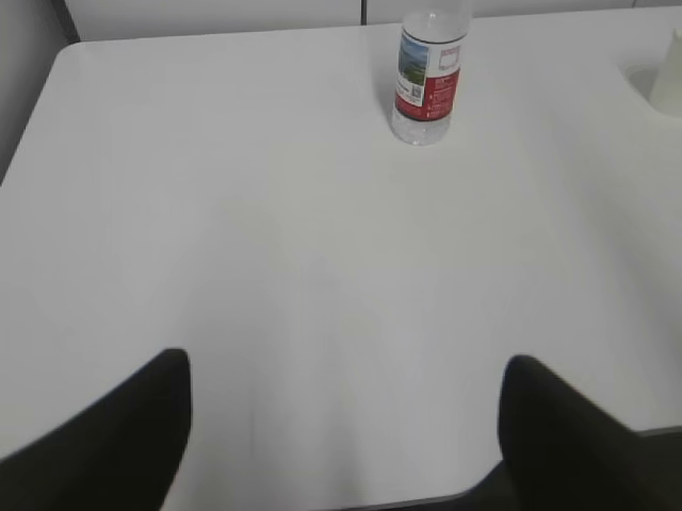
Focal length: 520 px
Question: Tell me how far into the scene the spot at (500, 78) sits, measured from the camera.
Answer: 63.4 cm

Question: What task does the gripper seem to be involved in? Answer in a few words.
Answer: Possibly reaching for a bottle

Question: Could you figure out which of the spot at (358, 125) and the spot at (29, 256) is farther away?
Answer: the spot at (358, 125)

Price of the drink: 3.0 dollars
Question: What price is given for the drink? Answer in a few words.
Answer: 3.0 dollars

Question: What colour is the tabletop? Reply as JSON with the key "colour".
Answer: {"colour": "white"}

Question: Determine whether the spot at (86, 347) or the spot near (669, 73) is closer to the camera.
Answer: the spot at (86, 347)

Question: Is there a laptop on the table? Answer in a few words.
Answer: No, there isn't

